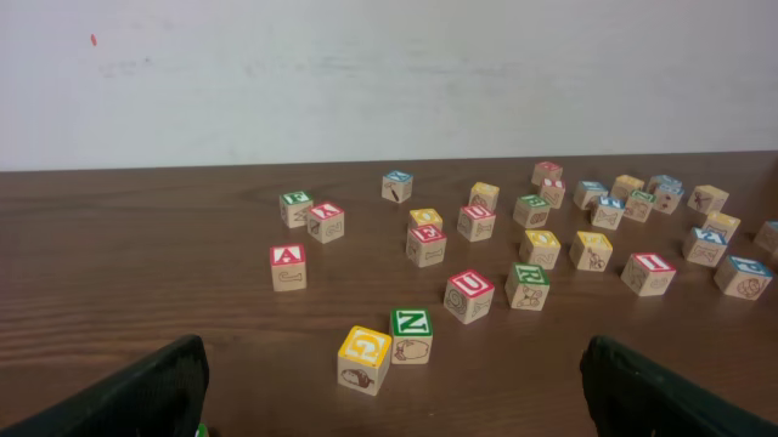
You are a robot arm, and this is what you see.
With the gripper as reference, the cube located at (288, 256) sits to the left.
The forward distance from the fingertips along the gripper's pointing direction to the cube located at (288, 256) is 23.3 cm.
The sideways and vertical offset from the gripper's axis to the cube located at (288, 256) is 9.3 cm to the left and 11.4 cm down.
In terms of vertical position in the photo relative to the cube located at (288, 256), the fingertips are further down.
